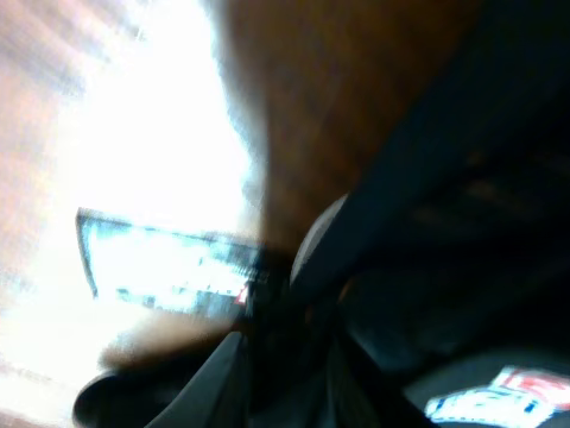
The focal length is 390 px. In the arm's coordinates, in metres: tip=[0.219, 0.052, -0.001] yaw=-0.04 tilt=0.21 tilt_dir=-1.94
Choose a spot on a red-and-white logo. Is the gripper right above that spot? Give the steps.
Red-and-white logo: at (553, 388)
Spot straight below the gripper: (284, 351)
Gap right in the picture ≈ 0.067 m
Gap up in the picture ≈ -0.006 m
Picture right, in the arm's axes = (cos(yaw), sin(yaw)) = (cos(-0.04), sin(-0.04)) = (0.999, -0.040)
Picture up, in the arm's axes = (-sin(yaw), cos(yaw)) = (0.040, 0.999)
Move = gap right × picture right + gap up × picture up = 0.067 × (0.999, -0.040) + (-0.006) × (0.040, 0.999) = (0.067, -0.009) m
New position = tip + move = (0.219, 0.052) + (0.067, -0.009) = (0.286, 0.043) m
Length of the move = √(0.067² + (-0.009)²) = 0.068 m
Lined up (within 0.02 m)? 0.068 ≥ 0.02, so no
